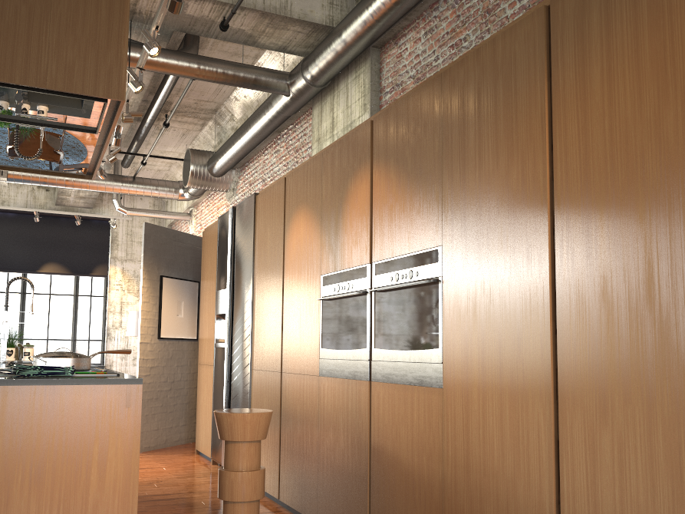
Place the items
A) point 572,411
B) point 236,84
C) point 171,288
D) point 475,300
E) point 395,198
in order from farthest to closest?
point 171,288
point 236,84
point 395,198
point 475,300
point 572,411

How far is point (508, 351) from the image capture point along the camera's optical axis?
3.23 m

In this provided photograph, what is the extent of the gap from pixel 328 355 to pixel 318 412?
1.57ft

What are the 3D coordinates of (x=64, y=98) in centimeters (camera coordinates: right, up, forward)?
(-128, 73, 315)

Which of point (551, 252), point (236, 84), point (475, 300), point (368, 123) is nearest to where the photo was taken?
point (551, 252)

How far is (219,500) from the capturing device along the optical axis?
6203mm

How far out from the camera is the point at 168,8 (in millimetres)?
4546

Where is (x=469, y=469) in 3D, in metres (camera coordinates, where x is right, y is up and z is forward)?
(0.65, -1.08, 3.44)

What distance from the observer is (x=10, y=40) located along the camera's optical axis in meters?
2.95

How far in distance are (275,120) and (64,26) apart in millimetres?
5410

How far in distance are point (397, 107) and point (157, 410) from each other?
6.56 metres

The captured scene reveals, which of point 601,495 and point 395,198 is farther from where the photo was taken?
point 395,198

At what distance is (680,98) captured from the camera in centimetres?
247

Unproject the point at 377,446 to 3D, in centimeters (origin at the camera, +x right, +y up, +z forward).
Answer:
(22, -123, 436)

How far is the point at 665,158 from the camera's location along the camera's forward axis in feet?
8.21

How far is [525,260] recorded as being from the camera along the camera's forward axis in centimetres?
317

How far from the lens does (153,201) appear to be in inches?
660

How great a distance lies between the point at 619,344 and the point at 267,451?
171 inches

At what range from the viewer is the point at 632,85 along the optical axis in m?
2.67

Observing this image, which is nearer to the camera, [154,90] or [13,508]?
[13,508]

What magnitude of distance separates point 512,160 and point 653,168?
851 millimetres

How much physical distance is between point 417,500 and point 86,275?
13.5 metres

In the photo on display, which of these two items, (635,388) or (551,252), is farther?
(551,252)
